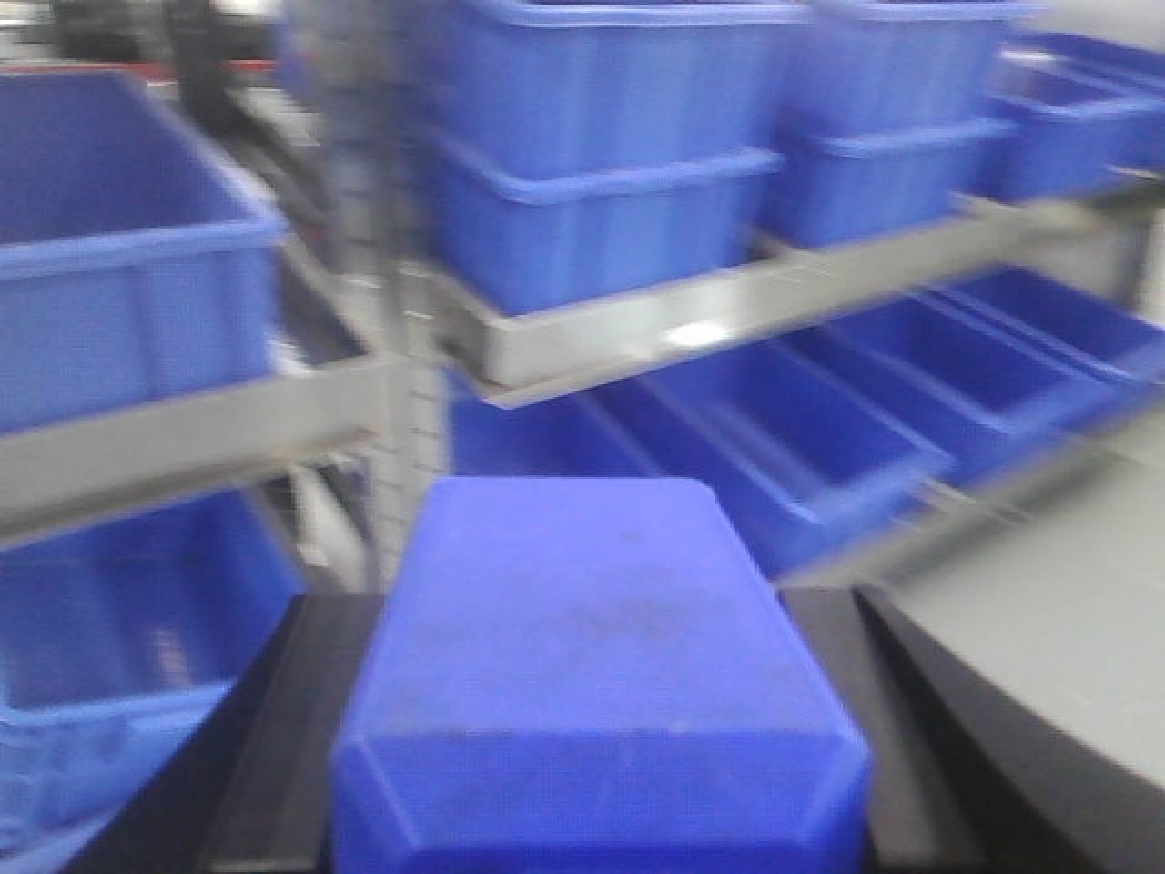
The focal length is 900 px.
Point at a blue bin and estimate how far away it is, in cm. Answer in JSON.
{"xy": [592, 692], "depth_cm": 8.3}
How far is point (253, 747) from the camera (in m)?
0.086
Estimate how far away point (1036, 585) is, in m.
1.584
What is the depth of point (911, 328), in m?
1.627
